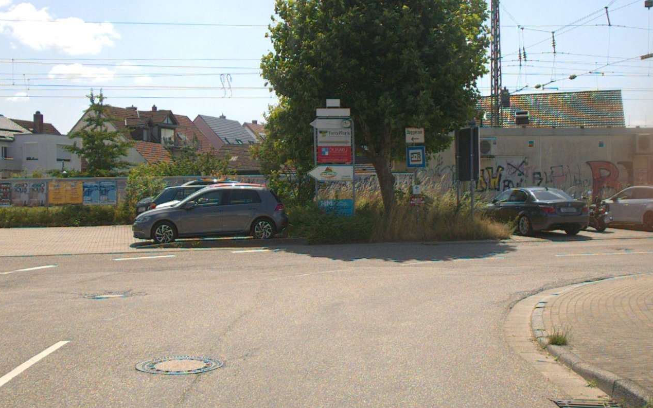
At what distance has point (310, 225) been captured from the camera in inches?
914

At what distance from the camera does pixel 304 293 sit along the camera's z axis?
12844 mm

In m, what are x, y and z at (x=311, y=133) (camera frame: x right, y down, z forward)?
(-0.45, -1.96, 24.28)

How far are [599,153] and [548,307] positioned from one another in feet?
76.6

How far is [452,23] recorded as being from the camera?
2328 centimetres

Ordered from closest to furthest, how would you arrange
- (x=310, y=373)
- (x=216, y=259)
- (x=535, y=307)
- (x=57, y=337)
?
(x=310, y=373) → (x=57, y=337) → (x=535, y=307) → (x=216, y=259)

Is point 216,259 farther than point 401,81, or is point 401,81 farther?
point 401,81

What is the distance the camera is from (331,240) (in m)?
22.6

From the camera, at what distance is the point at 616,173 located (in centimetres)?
3323

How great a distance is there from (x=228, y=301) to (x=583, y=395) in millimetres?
6368

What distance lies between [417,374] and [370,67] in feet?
60.2

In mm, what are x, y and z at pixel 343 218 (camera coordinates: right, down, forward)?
(476, 381, 23194)

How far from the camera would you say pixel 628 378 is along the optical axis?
6.48 metres

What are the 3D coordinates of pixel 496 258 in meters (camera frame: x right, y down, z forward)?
(3.92, 1.20, 19.20)

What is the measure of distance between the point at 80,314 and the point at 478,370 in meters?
5.79

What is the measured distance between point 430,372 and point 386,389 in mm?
757

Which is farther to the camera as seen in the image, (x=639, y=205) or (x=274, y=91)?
(x=639, y=205)

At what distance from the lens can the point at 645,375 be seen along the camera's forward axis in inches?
259

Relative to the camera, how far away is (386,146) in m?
26.2

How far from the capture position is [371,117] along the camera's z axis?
24.4m

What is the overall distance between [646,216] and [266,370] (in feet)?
75.3

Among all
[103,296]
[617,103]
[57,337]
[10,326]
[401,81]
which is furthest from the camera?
[617,103]

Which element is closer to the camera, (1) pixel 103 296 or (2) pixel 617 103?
(1) pixel 103 296
